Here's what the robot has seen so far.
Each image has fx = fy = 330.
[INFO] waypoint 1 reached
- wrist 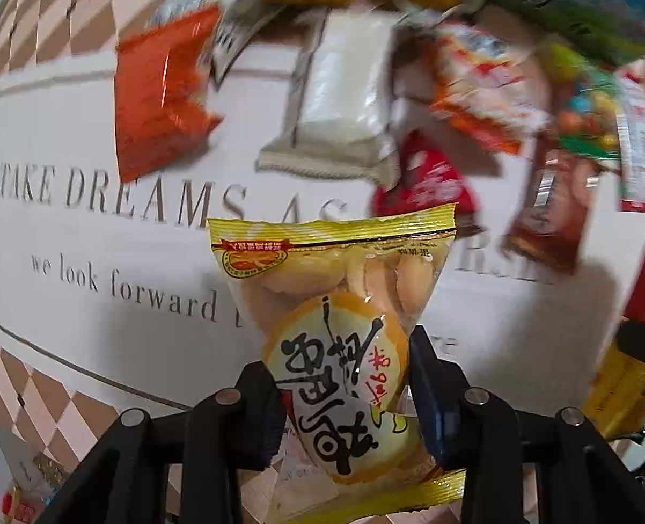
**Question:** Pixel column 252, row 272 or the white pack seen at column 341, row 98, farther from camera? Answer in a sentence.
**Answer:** My answer is the white pack seen at column 341, row 98.

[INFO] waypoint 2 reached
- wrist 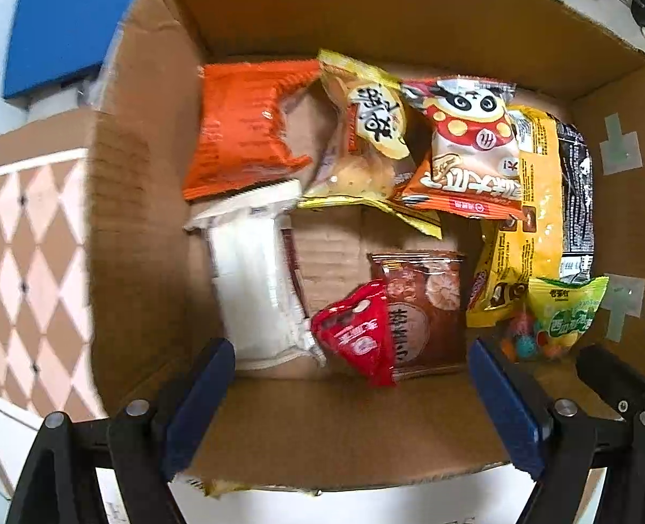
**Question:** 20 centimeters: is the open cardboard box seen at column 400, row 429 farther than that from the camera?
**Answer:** nope

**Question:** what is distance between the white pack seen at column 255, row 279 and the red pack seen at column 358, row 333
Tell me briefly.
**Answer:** ~6.7 centimeters

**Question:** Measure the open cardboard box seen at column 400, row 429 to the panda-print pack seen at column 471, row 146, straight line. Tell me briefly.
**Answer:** roughly 16.1 centimeters

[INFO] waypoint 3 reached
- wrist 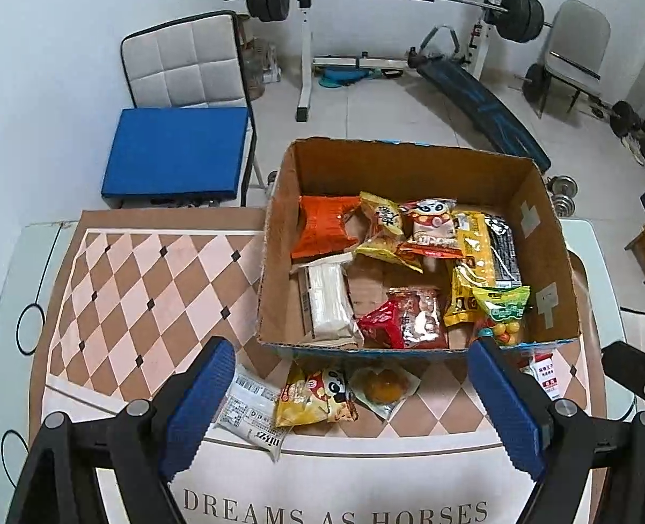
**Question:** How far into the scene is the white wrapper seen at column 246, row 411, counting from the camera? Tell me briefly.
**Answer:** 34.6 centimeters.

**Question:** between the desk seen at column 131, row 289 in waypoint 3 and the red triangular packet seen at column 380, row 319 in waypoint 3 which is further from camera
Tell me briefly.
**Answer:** The desk.

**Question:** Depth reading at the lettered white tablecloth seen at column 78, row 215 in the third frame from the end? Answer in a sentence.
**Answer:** I'd say 18.2 centimeters.

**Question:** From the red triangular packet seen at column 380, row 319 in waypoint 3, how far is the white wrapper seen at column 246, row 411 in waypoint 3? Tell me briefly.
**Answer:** About 18.7 centimeters, straight-line.

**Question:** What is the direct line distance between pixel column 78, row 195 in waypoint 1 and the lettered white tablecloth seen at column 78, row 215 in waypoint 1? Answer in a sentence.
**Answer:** The distance is about 1.4 centimeters.

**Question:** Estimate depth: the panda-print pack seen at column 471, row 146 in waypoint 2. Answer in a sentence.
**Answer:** It's about 16.1 centimeters away.

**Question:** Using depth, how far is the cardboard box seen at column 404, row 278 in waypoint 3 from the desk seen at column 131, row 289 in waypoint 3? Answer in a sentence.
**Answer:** My estimate is 39.8 centimeters.

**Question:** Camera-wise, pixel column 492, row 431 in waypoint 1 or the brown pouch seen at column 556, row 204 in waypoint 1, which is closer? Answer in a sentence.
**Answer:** I'd say pixel column 492, row 431 in waypoint 1.

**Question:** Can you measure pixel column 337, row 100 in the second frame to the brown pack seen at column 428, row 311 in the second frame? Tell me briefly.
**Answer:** About 15.3 centimeters, straight-line.

